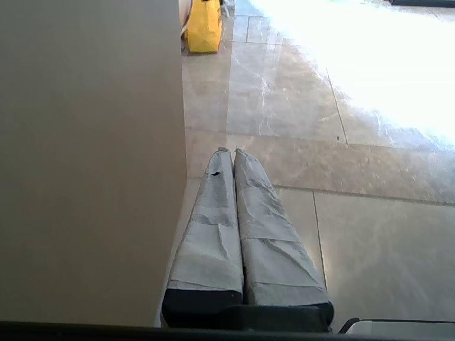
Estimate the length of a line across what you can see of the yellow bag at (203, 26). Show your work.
True span ~ 18.7 cm
Endpoints: (186, 26), (222, 26)
Apparent span = 222 - 186 = 36 px
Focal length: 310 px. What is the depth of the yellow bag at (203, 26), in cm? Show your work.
Depth = focal length * true span / apparent span = 310 * 18.7 / 36 = 161.0 cm
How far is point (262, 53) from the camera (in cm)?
166.6
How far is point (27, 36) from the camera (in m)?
0.220
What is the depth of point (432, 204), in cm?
95.8
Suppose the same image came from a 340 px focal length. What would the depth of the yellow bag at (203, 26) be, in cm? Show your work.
Depth = focal length * true span / apparent span = 340 * 18.7 / 36 = 176.6 cm
